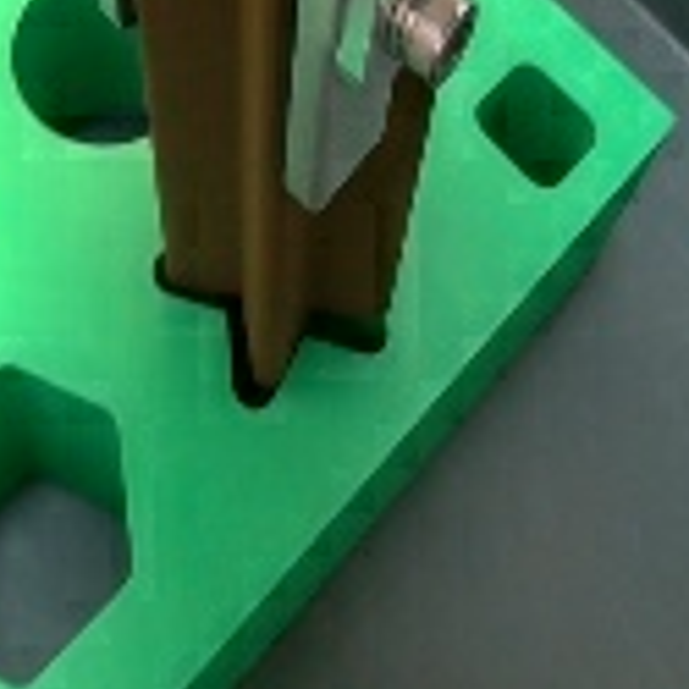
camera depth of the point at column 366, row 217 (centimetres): 16.9
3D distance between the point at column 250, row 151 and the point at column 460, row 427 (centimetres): 13.1
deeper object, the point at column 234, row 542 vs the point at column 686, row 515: point at column 686, row 515
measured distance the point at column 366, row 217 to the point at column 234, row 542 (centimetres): 5.8
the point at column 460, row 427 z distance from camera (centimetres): 25.6
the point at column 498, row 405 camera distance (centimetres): 26.1
